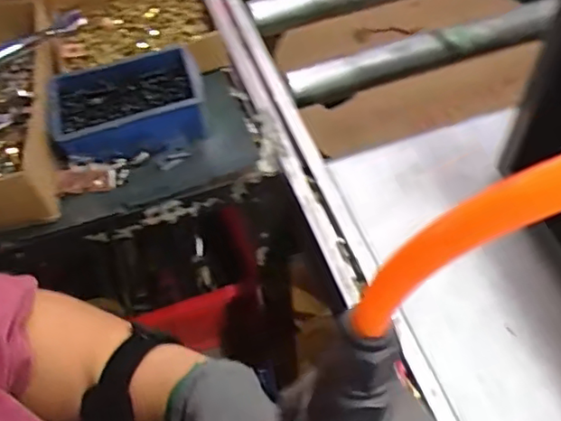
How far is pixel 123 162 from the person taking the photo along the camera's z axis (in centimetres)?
56.5

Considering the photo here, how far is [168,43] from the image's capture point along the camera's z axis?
627 millimetres

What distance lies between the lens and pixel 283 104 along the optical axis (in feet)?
2.093

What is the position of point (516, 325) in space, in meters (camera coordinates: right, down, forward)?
(0.194, 0.095, 0.489)

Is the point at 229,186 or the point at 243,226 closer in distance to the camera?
the point at 229,186

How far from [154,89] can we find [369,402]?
0.491 meters

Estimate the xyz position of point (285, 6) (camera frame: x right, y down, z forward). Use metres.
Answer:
(0.007, -0.266, 0.777)

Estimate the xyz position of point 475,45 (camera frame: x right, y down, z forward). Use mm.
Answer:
(242, -205, 738)

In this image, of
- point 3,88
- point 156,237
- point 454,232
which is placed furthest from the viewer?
point 156,237

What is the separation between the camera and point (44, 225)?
533 millimetres

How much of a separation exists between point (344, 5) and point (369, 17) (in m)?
0.067

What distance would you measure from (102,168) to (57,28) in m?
0.140

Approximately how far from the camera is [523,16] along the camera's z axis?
0.718 meters

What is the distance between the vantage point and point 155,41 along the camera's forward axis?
642mm

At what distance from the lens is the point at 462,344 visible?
46.2 centimetres

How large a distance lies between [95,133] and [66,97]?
6.5 centimetres

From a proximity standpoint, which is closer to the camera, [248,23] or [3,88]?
[3,88]

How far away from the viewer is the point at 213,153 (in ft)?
1.868

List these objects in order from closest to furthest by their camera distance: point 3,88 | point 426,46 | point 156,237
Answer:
1. point 3,88
2. point 426,46
3. point 156,237

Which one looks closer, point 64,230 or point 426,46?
point 64,230

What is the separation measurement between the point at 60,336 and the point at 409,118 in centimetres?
63.8

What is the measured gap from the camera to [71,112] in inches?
22.45

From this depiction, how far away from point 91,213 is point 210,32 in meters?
0.222
